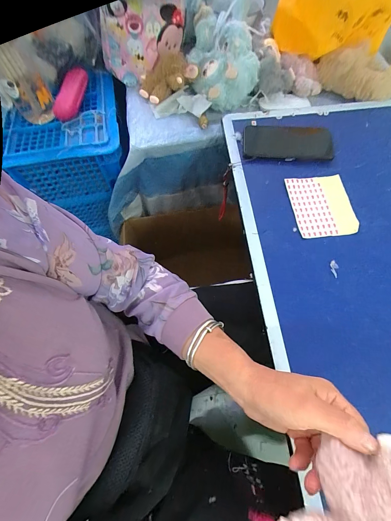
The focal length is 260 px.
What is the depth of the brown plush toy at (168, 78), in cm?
58.0
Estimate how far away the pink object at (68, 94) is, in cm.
58.8
